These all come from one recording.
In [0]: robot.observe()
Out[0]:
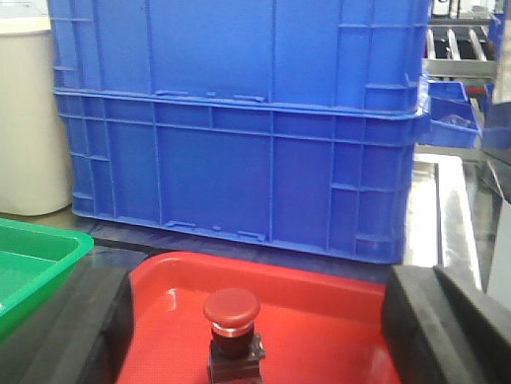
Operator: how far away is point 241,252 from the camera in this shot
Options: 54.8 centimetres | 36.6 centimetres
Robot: 54.8 centimetres
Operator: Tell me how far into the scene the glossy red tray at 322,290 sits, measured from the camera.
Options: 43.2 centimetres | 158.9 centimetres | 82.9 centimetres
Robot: 43.2 centimetres
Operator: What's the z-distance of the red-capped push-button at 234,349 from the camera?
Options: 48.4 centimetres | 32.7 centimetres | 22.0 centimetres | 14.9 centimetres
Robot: 32.7 centimetres
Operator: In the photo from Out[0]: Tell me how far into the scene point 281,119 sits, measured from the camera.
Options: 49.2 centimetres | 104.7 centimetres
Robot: 49.2 centimetres
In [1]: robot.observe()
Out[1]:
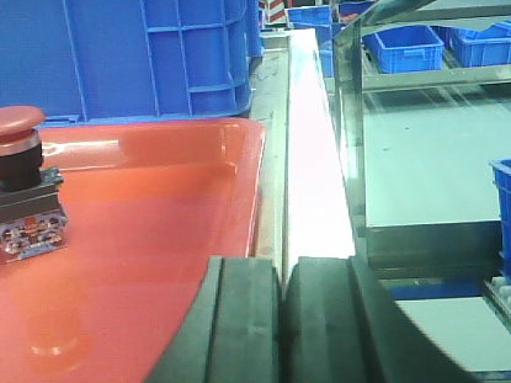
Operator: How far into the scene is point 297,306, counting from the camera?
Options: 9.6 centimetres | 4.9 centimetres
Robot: 9.6 centimetres
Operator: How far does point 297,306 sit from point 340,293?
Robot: 0.8 centimetres
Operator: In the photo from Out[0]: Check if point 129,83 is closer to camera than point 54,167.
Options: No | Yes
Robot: Yes
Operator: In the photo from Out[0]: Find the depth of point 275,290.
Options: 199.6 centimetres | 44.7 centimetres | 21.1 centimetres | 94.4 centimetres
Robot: 44.7 centimetres
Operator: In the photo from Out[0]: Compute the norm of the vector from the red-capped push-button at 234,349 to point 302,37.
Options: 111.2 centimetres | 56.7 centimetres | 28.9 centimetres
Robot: 28.9 centimetres
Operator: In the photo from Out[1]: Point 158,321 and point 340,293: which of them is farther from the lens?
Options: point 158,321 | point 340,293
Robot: point 158,321
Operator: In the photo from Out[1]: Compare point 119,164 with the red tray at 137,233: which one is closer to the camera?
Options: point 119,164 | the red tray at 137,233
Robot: the red tray at 137,233
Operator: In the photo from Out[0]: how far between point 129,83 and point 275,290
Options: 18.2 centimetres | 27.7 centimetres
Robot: 27.7 centimetres
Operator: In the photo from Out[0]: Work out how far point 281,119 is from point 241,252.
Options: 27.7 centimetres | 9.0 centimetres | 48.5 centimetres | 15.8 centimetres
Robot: 15.8 centimetres
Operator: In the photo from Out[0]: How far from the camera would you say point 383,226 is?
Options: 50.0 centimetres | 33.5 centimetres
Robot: 50.0 centimetres
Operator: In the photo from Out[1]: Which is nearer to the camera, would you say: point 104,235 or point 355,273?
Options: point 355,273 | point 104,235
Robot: point 355,273
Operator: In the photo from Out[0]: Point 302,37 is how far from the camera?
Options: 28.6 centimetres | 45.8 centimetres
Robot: 45.8 centimetres
